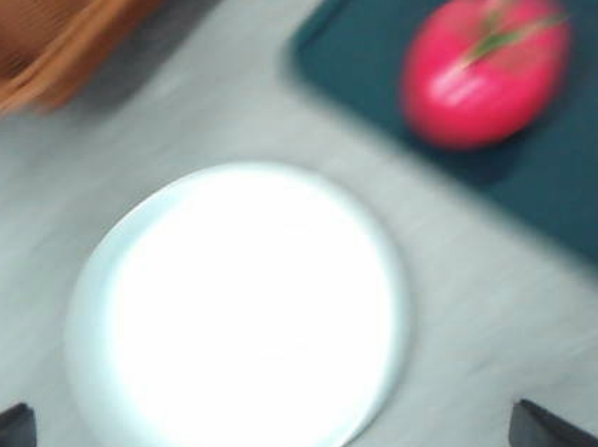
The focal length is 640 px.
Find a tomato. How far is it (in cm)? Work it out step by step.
Position in the image: (485, 62)
Endpoints: (433, 13), (536, 117)
Size in the image = sqrt((536 - 433)^2 + (117 - 13)^2) = 146 px
Actual size: about 7.8 cm
Distance from the camera = focal length * actual size / size in the image = 640 * 7.8 / 146 = 34.2 cm
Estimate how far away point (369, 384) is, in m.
0.354
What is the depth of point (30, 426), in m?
0.125
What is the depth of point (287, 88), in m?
0.421
